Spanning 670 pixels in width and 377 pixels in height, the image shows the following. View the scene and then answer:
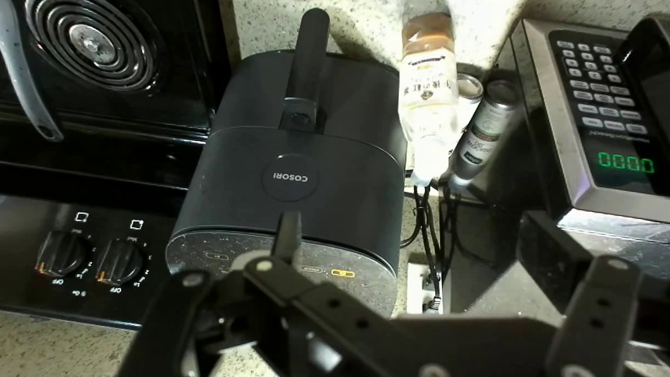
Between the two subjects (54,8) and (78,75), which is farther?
(78,75)

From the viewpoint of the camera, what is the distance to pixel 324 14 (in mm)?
459

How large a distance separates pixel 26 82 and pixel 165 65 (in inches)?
6.04

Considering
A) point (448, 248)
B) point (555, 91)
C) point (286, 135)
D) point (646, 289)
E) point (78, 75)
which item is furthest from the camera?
point (448, 248)

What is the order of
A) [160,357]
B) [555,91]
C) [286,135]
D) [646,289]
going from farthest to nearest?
[286,135]
[555,91]
[646,289]
[160,357]

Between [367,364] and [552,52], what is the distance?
425 mm

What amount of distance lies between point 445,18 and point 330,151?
21.0 centimetres

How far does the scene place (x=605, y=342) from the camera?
0.258ft

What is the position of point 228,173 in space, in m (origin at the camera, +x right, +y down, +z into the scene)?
(-0.110, -0.015, 0.418)

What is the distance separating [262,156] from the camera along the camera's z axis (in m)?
0.43

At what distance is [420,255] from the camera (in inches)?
26.85

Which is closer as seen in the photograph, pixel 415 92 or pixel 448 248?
pixel 415 92

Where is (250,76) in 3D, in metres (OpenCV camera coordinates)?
(-0.106, -0.141, 0.506)

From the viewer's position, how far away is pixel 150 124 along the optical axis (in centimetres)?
61.3

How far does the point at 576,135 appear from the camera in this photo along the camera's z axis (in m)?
0.33

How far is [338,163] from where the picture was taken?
428 mm

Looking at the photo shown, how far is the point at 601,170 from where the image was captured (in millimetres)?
314

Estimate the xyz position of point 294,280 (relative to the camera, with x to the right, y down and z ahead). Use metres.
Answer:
(-0.011, 0.024, 0.107)

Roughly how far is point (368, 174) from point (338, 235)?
0.284ft

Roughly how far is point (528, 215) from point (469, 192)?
0.51 m

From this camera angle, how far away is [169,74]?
53.5 centimetres

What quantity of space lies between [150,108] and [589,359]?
62.3 centimetres

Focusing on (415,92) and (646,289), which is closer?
(646,289)
